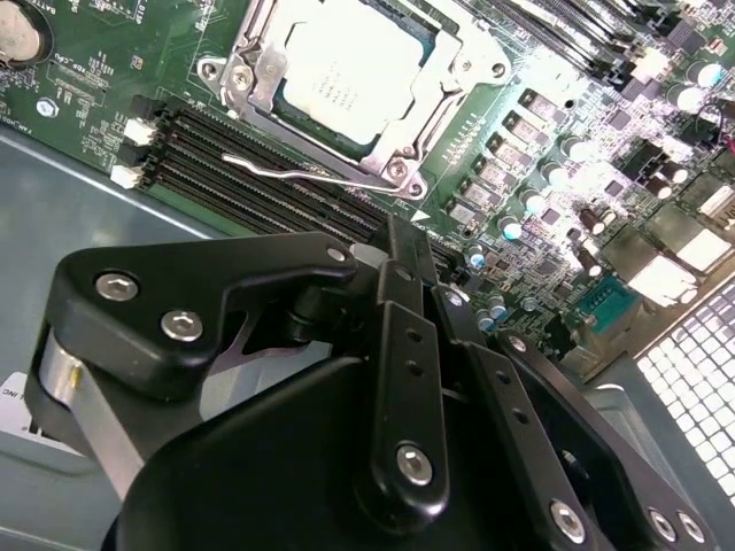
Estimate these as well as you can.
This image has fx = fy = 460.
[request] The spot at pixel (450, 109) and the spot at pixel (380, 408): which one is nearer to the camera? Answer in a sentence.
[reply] Looking at the spot at pixel (450, 109) and the spot at pixel (380, 408), what sits nearer the lens is the spot at pixel (380, 408).
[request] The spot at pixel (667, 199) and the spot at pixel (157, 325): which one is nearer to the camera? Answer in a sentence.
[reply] Looking at the spot at pixel (667, 199) and the spot at pixel (157, 325), what sits nearer the lens is the spot at pixel (157, 325).
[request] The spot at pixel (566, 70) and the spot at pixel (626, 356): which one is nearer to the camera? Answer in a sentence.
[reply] Looking at the spot at pixel (566, 70) and the spot at pixel (626, 356), what sits nearer the lens is the spot at pixel (566, 70).
